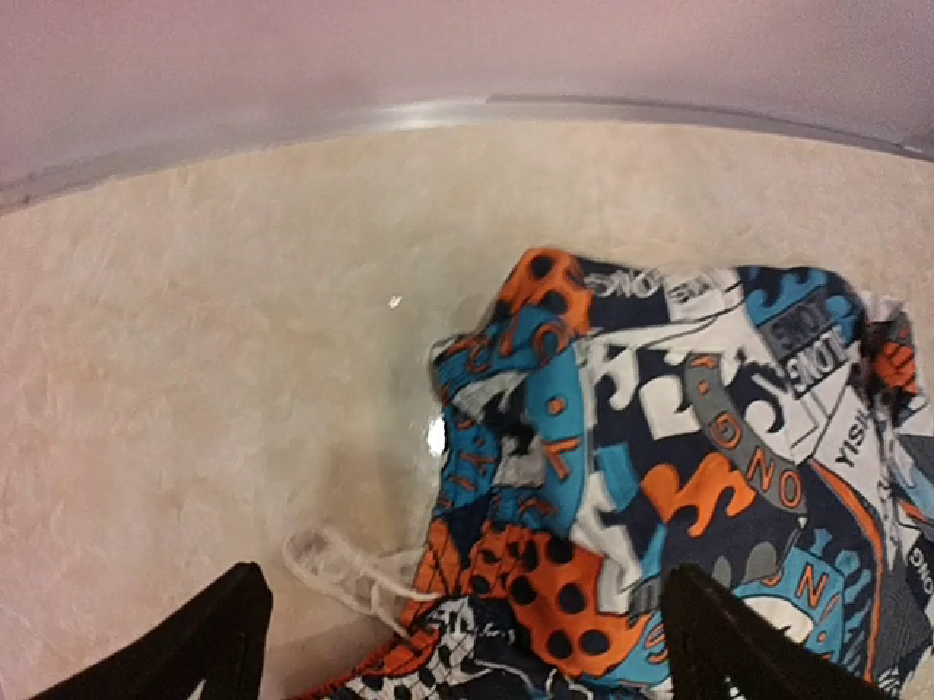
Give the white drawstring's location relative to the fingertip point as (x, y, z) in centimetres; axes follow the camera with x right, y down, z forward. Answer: (-6.5, 5.7, 12.8)
